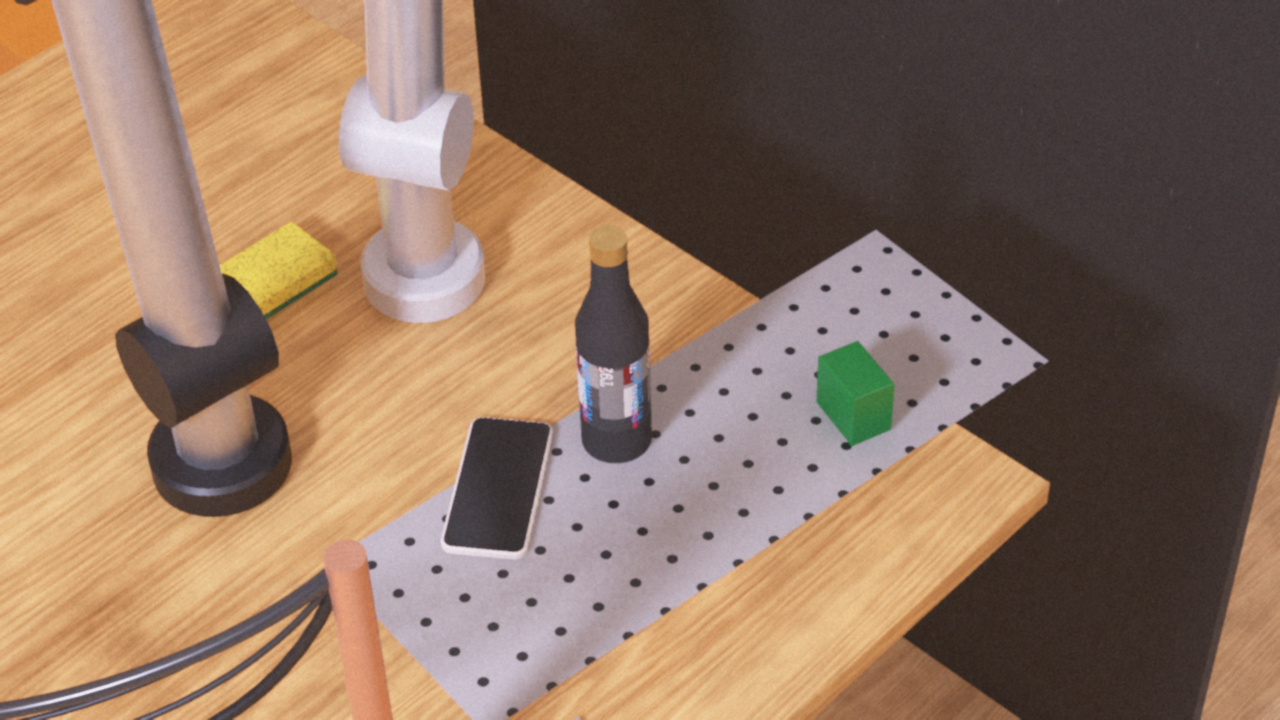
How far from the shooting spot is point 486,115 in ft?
10.040

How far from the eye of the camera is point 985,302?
2.550 metres

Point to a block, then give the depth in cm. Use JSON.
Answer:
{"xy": [855, 393], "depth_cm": 201.7}

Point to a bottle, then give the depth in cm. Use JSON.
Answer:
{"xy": [613, 356], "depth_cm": 195.5}

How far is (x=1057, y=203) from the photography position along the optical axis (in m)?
2.384

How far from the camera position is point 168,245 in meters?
1.839

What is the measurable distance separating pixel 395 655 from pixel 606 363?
11.25 inches

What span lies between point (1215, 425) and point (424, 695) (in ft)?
2.997

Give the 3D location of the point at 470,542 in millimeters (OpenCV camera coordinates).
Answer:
(-137, 148, 1981)

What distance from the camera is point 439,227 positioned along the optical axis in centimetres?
212.4

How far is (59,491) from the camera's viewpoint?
6.693 ft

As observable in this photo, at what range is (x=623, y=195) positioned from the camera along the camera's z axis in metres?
2.935

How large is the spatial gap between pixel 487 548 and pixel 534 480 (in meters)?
0.081

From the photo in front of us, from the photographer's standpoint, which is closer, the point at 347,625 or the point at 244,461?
the point at 347,625

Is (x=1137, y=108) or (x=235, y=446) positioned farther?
(x=1137, y=108)

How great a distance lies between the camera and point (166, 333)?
74.76 inches

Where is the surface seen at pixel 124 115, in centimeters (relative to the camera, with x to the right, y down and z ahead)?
(-37.1, -17.6, 175.8)

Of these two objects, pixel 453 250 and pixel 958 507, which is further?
pixel 453 250

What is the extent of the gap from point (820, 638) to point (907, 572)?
0.321 ft
